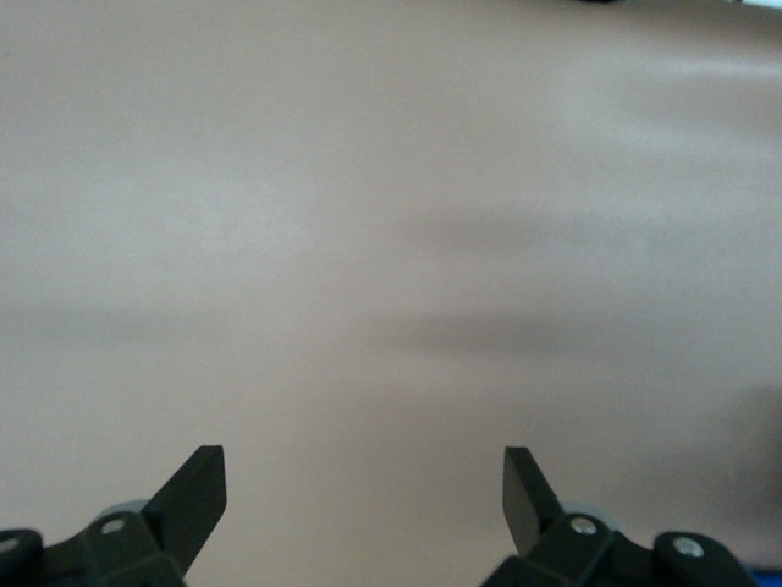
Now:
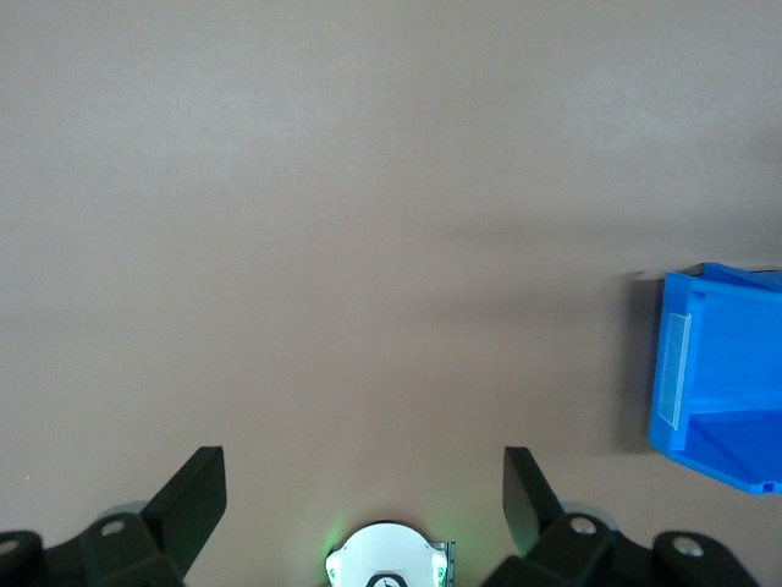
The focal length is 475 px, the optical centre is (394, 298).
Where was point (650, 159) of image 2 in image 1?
[645, 441]
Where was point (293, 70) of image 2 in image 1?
[198, 323]
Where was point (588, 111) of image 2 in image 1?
[568, 385]
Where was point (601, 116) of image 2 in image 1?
[584, 391]
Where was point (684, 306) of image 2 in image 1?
out of view
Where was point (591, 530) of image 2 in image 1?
on the gripper
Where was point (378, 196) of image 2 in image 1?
[301, 475]
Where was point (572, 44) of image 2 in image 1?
[548, 308]
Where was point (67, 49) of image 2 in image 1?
out of view
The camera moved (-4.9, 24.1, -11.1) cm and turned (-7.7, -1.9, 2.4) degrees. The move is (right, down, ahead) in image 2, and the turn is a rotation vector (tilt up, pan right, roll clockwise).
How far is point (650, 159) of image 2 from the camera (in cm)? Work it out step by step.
Match in image 1: (645, 441)
Lens distortion: small
Corrected for the turn = (645, 441) rotated by (7.7, 1.9, -2.4) degrees = (662, 365)
Shift in y = 365 - 159 = 206 px
Pixels from centre = 365 - 298 = 67 px
Depth = (focal length * move down - pixels from centre * move ahead) / shift = (475 * 24.1 - 67 * (-11.1)) / 206 = (11447.5 - (-743.7)) / 206 = 12191.2 / 206 = 59.2 cm
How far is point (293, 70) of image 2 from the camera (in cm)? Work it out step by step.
Match in image 1: (198, 323)
Lens distortion: small
Corrected for the turn = (198, 323) rotated by (7.7, 1.9, -2.4) degrees = (216, 267)
Shift in y = 267 - 70 = 197 px
Pixels from centre = 267 - 298 = -31 px
Depth = (focal length * move down - pixels from centre * move ahead) / shift = (475 * 24.1 - (-31) * (-11.1)) / 197 = (11447.5 - 344.1) / 197 = 11103.4 / 197 = 56.4 cm
